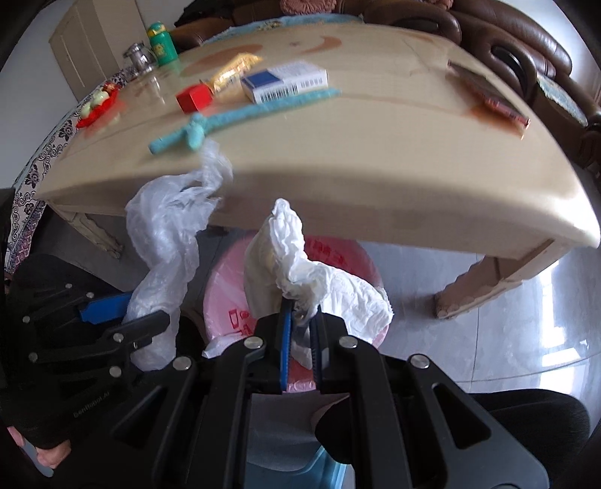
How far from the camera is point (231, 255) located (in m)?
0.358

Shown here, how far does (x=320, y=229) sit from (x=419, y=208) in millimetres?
88

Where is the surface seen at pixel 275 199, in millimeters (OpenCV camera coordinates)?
(-21, -34, 183)

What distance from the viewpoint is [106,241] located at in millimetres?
658

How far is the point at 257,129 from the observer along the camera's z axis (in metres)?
0.187

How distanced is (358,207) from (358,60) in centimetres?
27.3

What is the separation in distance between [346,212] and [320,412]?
1.528ft

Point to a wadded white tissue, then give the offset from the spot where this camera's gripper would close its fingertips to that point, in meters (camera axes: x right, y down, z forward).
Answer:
(297, 256), offset (-0.003, -0.030, -0.024)

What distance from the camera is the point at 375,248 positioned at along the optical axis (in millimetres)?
617

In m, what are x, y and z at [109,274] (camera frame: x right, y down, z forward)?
(-0.789, 0.132, 0.704)

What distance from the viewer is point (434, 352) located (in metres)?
0.460

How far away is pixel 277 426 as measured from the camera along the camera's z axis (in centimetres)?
42.5

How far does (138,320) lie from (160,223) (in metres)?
0.067

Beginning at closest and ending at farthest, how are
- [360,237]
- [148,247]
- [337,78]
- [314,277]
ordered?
1. [314,277]
2. [148,247]
3. [360,237]
4. [337,78]

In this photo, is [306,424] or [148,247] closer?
[148,247]

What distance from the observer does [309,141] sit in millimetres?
170

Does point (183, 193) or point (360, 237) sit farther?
point (360, 237)

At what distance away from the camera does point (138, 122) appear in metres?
0.274
